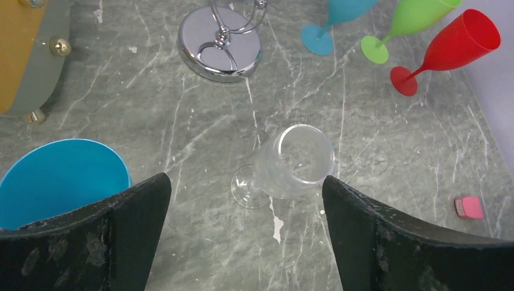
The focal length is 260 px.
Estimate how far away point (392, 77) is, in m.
0.576
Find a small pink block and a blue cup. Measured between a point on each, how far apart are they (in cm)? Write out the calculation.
Small pink block: pixel (468, 205), depth ~ 50.3 cm
Blue cup: pixel (72, 173), depth ~ 22.5 cm
Difference in the image plane ~ 57.9 cm
Depth difference = 50.3 - 22.5 = 27.8 cm
Total distance = sqrt(difference in the image plane**2 + depth difference**2) = sqrt(57.9**2 + 27.8**2) = 64.2 cm
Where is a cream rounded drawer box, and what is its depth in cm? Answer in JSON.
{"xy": [34, 19], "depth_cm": 27.4}
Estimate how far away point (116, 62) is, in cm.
39.6
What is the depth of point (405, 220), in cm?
8.3
